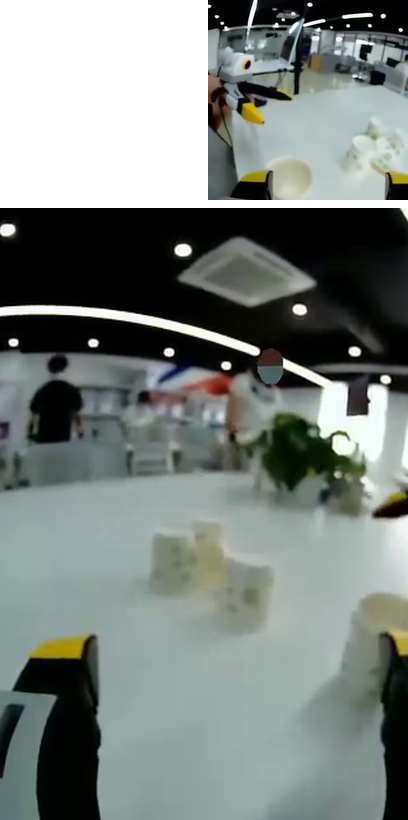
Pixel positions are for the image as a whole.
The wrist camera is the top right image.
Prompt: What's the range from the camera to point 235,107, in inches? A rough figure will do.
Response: The depth of point 235,107 is 9in.

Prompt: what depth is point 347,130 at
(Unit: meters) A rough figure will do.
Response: Point 347,130 appears at a camera distance of 0.41m.

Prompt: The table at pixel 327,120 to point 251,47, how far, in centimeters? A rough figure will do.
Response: The 3D distance between the table at pixel 327,120 and point 251,47 comes to 632cm.

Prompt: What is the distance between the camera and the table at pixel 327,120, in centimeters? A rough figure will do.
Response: From the lens, the table at pixel 327,120 is about 47cm away.

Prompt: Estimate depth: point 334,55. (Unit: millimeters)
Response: The range from the camera to point 334,55 is 5403mm.

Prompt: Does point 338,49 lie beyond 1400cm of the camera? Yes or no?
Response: No.

